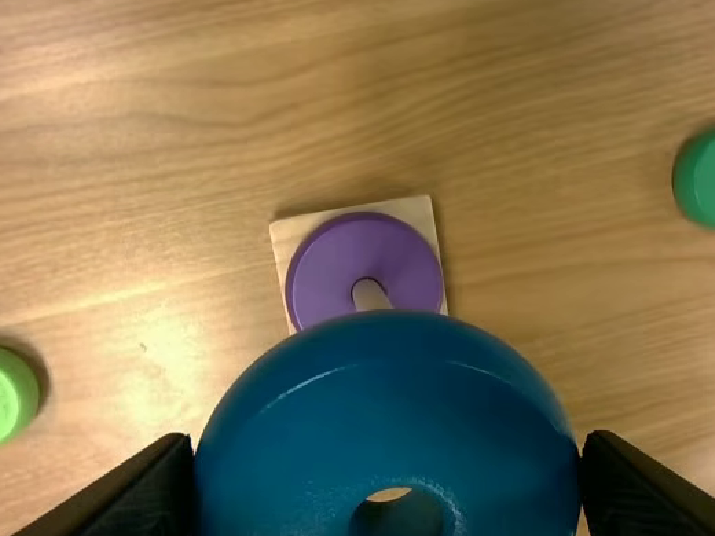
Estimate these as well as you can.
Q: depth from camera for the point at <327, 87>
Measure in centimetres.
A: 28.2 centimeters
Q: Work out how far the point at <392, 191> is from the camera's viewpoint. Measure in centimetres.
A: 29.3 centimeters
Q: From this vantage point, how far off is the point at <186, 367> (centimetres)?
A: 29.7 centimeters
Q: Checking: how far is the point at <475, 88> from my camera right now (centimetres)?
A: 28.9 centimeters
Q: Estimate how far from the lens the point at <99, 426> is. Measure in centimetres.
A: 29.7 centimeters
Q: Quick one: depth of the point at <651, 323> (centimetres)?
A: 31.9 centimeters
